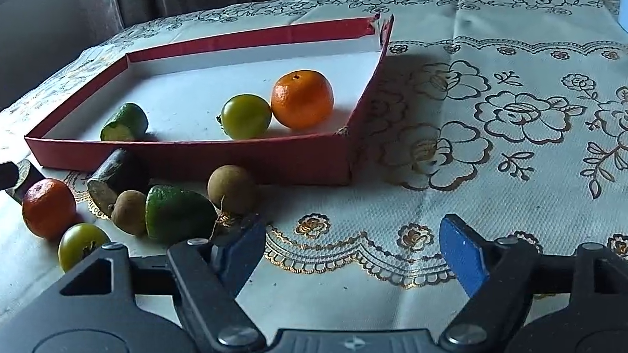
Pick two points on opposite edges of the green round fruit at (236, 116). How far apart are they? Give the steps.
True span ≈ 3.9 cm
Edges: (217, 118), (272, 114)
Span in the image = sqrt((272 - 217)^2 + (118 - 114)^2) = 55 px
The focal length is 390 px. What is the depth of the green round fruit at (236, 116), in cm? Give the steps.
Distance = focal length * true span / span in the image = 390 * 3.9 / 55 = 27.7 cm
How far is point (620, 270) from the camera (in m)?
0.07
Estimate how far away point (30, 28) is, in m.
0.71
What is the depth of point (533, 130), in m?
0.23
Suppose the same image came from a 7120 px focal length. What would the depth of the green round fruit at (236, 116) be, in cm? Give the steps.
Distance = focal length * true span / span in the image = 7120 * 3.9 / 55 = 504.9 cm
